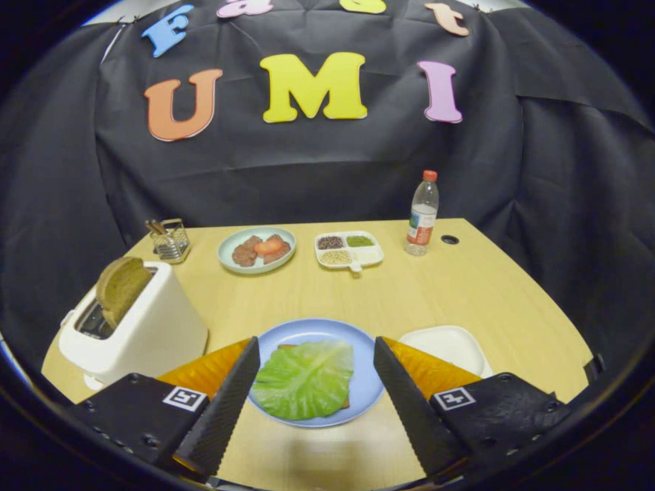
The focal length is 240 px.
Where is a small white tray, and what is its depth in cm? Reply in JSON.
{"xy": [366, 256], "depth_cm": 56.7}
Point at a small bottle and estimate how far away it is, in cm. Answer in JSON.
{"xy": [426, 195], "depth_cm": 50.4}
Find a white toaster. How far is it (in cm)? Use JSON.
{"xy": [155, 341], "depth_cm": 19.5}
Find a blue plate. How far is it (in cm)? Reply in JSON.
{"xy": [293, 332], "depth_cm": 35.1}
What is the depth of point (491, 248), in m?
0.603
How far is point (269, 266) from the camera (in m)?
0.520
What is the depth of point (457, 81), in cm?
60.8
